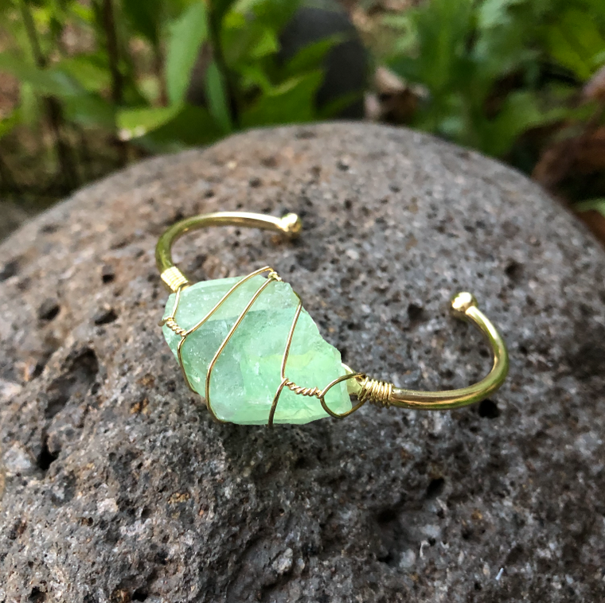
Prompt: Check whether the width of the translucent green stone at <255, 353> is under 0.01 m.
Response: no

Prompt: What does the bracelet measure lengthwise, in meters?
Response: 0.059 m

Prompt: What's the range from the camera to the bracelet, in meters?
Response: 0.146 m

